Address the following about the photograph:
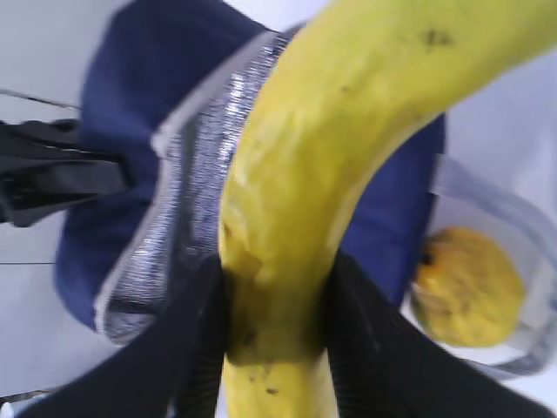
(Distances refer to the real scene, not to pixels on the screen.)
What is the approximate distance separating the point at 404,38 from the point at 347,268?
5.4cm

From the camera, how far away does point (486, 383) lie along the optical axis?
2.49 inches

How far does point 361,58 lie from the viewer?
0.08 m

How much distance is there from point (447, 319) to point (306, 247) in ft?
0.62

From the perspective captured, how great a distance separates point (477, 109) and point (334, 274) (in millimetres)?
259

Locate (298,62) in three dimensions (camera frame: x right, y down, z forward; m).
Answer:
(0.004, -0.027, 0.089)

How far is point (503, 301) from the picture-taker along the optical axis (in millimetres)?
243

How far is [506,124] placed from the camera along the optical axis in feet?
0.98

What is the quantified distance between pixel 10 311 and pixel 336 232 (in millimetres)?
1213

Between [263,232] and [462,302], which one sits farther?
[462,302]

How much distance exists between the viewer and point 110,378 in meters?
0.07

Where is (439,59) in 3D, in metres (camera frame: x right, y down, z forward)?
(0.029, -0.025, 0.080)

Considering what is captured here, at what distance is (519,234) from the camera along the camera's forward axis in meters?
0.28

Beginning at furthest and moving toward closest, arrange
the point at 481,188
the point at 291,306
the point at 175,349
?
the point at 481,188, the point at 291,306, the point at 175,349

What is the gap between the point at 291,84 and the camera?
89 mm

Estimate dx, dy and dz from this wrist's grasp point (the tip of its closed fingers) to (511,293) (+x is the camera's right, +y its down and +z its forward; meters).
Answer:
(0.133, 0.032, 0.124)

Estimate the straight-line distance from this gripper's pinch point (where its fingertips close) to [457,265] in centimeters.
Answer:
15.6

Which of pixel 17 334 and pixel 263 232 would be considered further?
pixel 17 334

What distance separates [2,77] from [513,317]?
960mm

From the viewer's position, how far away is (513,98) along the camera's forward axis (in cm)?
29.6

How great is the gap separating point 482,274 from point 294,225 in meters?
0.19

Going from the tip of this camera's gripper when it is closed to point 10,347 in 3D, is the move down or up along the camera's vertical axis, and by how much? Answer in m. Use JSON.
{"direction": "down", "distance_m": 0.372}

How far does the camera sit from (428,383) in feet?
0.21

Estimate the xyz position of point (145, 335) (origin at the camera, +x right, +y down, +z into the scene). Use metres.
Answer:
(-0.025, 0.026, 0.079)

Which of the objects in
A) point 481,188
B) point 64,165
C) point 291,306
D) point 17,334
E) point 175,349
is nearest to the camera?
point 175,349

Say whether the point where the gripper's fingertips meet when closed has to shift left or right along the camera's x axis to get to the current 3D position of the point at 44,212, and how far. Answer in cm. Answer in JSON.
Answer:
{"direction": "left", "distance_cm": 11.7}

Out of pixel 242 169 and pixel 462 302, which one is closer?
pixel 242 169
